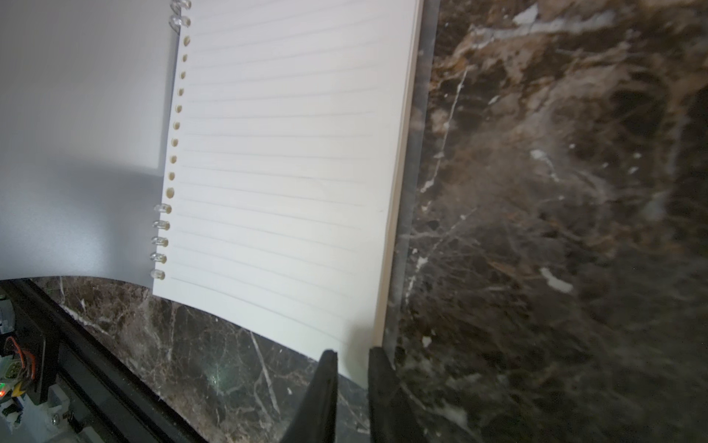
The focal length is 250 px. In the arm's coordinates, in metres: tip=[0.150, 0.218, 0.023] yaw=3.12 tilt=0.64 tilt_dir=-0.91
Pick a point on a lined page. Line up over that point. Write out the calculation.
Lined page: at (286, 145)
Where the gripper would land: (367, 347)
Gap right in the image ≈ -0.042 m
Gap up in the image ≈ 0.086 m
Image right, in the arm's axes = (cos(yaw), sin(yaw)) = (cos(3.12), sin(3.12)) = (-1.000, 0.022)
Image up, in the arm's axes = (-sin(yaw), cos(yaw)) = (-0.022, -1.000)
Move = gap right * image right + gap up * image up = -0.042 * (-1.000, 0.022) + 0.086 * (-0.022, -1.000) = (0.040, -0.087) m
Goal = tip + move = (0.150, 0.218) + (0.040, -0.087) = (0.190, 0.131) m
Distance to move = sqrt(0.040^2 + (-0.087)^2) = 0.096 m
Lined up to begin with (within 0.02 m)? 0.096 >= 0.02, so no
